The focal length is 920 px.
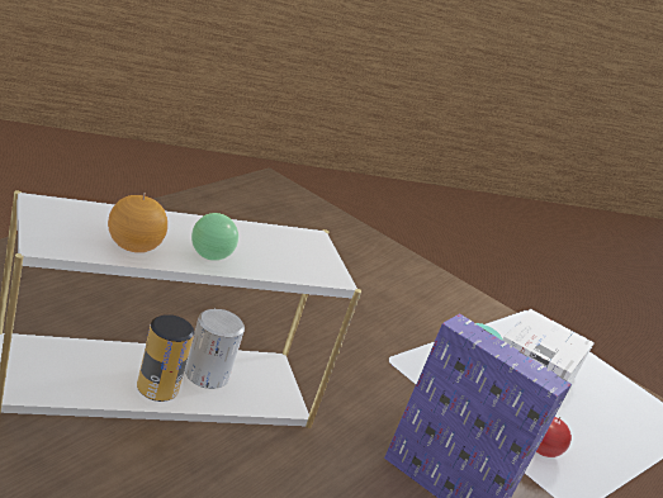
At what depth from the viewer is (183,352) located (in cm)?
135.9

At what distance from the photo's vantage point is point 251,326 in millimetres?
1679

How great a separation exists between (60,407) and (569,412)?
0.95 metres

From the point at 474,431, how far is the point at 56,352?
651 mm

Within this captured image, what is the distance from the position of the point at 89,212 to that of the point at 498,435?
0.67m

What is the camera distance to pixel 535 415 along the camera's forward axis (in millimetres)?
1285

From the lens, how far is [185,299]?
1692 mm

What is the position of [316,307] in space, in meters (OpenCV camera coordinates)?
(-0.030, 0.114, 1.807)

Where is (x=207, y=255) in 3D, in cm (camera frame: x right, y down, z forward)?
(-17.3, 0.9, 128.0)

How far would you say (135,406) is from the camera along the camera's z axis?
4.486 feet

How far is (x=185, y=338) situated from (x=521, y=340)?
2.287 ft

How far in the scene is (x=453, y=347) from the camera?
134.0 centimetres

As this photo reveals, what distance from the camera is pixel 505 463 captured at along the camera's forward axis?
1330 millimetres

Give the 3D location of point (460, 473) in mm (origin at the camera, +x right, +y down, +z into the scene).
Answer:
(194, 336, 1379)

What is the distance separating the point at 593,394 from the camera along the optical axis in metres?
1.83

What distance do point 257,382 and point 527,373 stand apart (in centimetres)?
45.5

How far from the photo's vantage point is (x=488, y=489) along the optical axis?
1356 mm
